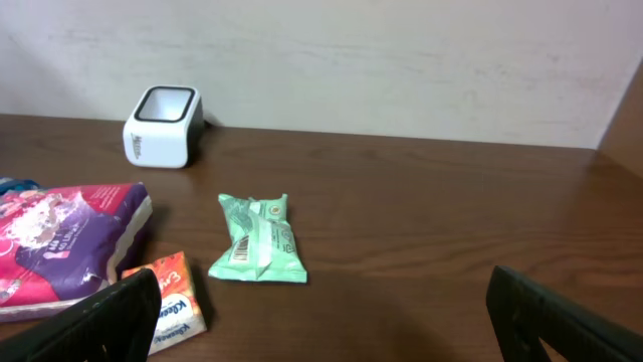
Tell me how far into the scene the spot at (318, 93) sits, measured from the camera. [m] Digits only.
0.571

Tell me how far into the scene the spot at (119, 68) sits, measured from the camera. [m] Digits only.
0.554

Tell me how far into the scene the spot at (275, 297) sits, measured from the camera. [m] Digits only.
0.290

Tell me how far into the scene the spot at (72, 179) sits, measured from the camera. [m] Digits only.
0.431

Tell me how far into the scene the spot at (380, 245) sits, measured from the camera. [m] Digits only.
0.355

